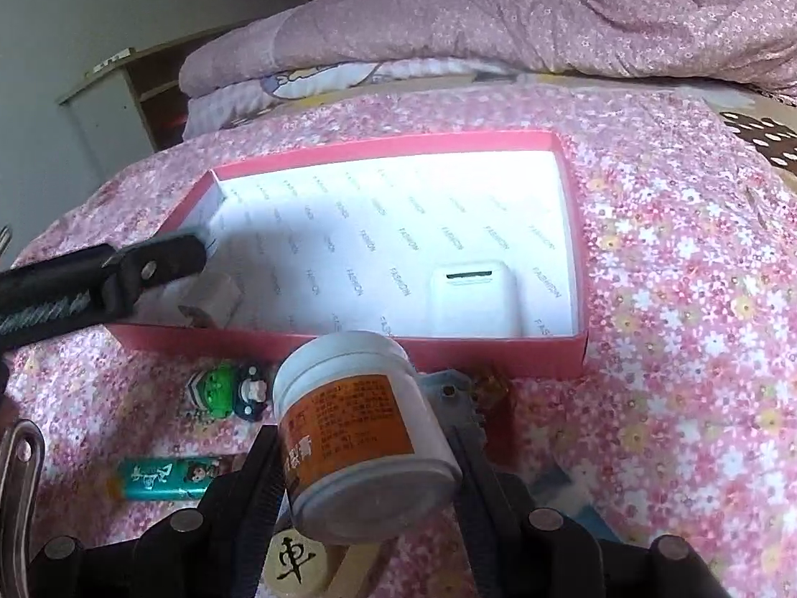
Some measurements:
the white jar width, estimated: 36 millimeters.
